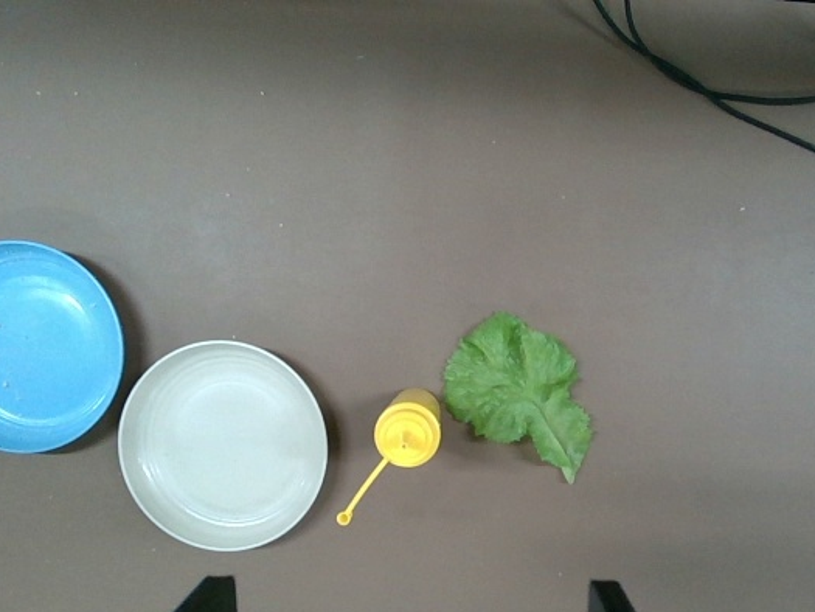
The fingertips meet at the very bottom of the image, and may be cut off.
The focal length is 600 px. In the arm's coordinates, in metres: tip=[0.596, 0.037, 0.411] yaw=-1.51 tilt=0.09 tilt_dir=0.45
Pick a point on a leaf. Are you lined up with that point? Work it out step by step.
Leaf: pixel (509, 376)
Spot straight below the gripper: (456, 422)
Error right in the picture: about 0.051 m
Error up in the picture: about 0.043 m
Picture right, in the arm's axes = (cos(yaw), sin(yaw)) = (cos(-1.51), sin(-1.51)) = (0.061, -0.998)
Picture up, in the arm's axes = (-sin(yaw), cos(yaw)) = (0.998, 0.061)
Move = error right * picture right + error up * picture up = 0.051 * (0.061, -0.998) + 0.043 * (0.998, 0.061) = (0.046, -0.048) m
New position = tip + move = (0.596, 0.037) + (0.046, -0.048) = (0.642, -0.011) m
Length of the move = sqrt(0.046^2 + (-0.048)^2) = 0.066 m
Lined up (within 0.02 m)? 0.066 >= 0.02, so no
